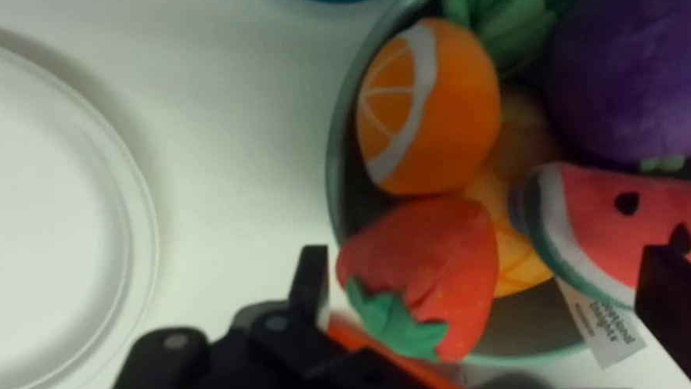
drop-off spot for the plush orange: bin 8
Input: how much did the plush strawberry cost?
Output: can't tell from the photo
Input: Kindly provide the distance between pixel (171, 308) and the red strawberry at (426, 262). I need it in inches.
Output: 6
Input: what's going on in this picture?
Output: a robot gripper is over a bowl of plush toy fruits on a white surface, with a white plate off to the left.
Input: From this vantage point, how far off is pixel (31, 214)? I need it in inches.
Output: 10
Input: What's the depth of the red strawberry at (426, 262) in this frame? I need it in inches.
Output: 7
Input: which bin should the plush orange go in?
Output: bin 8
